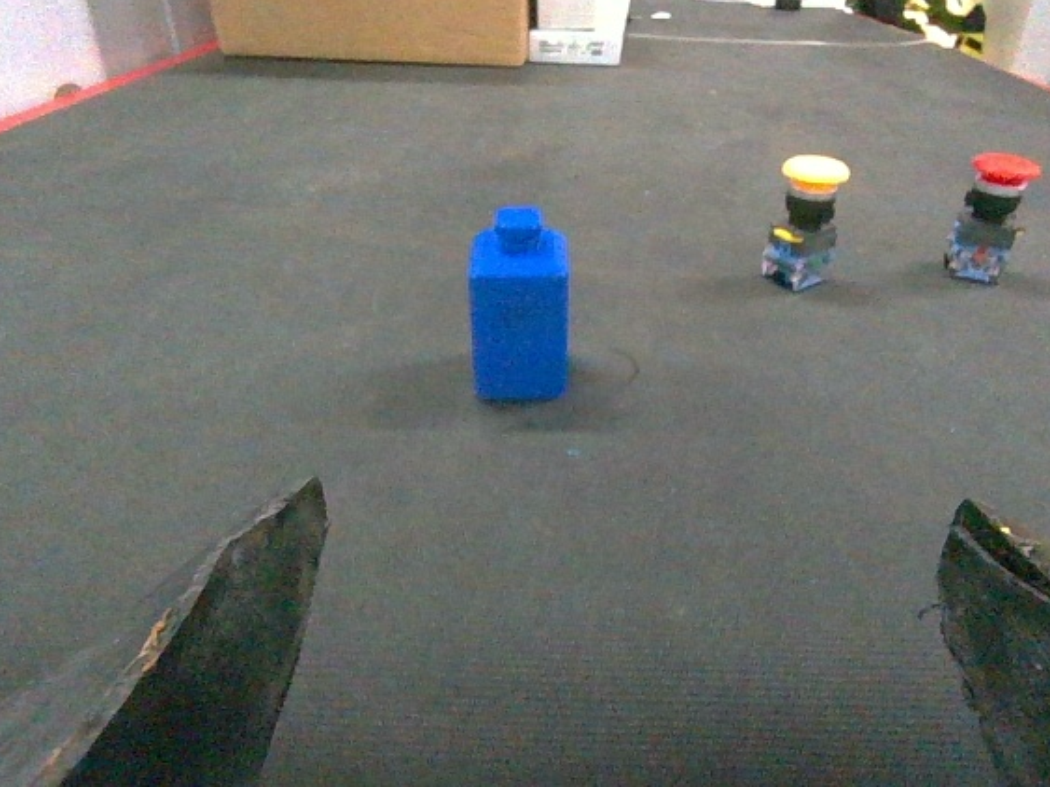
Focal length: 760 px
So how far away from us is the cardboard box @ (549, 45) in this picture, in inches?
45.6 inches

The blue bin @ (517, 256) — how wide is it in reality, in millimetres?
46 millimetres

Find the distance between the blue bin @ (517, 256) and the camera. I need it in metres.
0.359 metres

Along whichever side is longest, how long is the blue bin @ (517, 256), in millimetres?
96 millimetres

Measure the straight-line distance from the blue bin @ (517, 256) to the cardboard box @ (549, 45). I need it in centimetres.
91.0 centimetres

